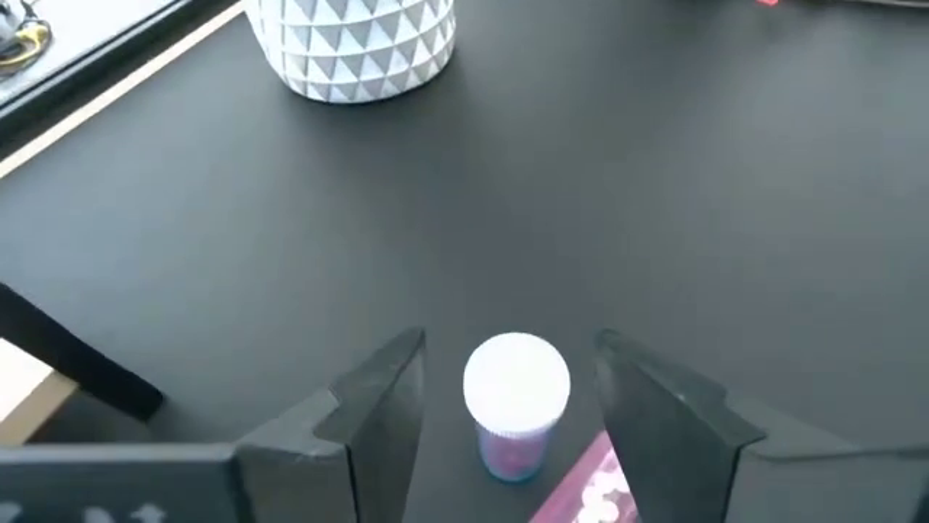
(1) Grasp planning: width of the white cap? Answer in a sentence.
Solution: The width of the white cap is 26mm.
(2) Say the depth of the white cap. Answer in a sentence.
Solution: The z-distance from the camera to the white cap is 117mm.
